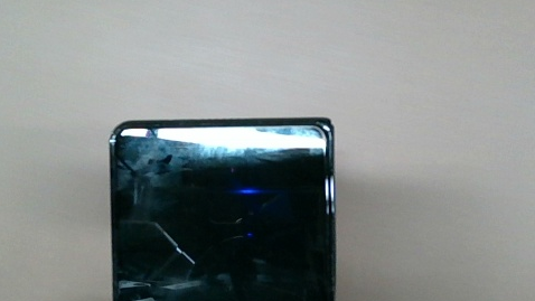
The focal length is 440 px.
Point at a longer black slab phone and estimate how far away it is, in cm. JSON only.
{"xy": [224, 226], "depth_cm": 13.0}
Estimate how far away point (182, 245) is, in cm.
13.0
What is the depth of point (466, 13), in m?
0.201
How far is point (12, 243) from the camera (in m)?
0.211
